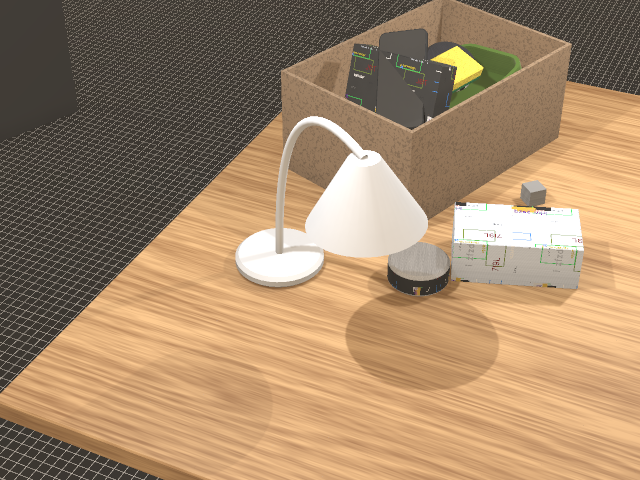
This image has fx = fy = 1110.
The phone at (392, 83) is at a depth of 1.64 metres.
The camera is separated from the block at (533, 193) by 1.66 metres.
In the comparison between the can at (419, 270) and the surface at (450, 40), the closer to the camera is the can at (419, 270).
The box at (516, 245) appears at a camera distance of 1.48 metres.
The estimated depth of the surface at (413, 139) from the camera is 1.53 metres.
